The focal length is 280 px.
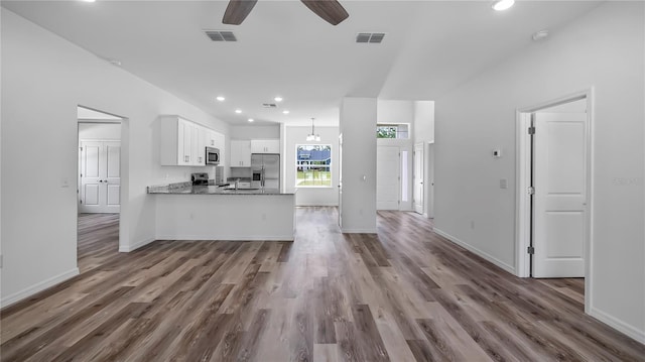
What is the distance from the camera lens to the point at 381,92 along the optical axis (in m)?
5.21

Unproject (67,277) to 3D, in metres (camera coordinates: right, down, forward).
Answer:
(-2.91, 1.10, 3.14)

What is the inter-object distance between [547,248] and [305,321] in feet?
10.1

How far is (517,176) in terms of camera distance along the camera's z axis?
340cm

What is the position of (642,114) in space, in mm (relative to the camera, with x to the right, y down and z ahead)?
(2458, -511, 2113)

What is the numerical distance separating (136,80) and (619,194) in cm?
601

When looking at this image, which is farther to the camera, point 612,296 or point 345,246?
point 345,246

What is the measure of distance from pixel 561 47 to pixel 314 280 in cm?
360

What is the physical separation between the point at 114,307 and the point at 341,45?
11.5 ft

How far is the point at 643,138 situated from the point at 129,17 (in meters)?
4.48

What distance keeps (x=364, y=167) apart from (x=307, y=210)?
11.4 feet

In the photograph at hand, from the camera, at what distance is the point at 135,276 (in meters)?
3.25

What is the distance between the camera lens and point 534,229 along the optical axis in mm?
3324

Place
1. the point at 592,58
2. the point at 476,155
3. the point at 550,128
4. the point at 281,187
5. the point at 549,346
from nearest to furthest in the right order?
the point at 549,346, the point at 592,58, the point at 550,128, the point at 476,155, the point at 281,187

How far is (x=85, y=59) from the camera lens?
3.34m

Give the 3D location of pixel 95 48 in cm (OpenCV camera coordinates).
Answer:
(-269, -157, 326)

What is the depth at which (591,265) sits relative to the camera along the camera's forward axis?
248cm

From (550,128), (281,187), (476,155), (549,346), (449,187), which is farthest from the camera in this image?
(281,187)

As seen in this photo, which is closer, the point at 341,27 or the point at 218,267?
the point at 341,27

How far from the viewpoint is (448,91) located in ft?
16.6

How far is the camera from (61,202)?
10.1 ft

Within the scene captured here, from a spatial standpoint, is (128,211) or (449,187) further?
(449,187)

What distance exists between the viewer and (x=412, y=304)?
2611mm
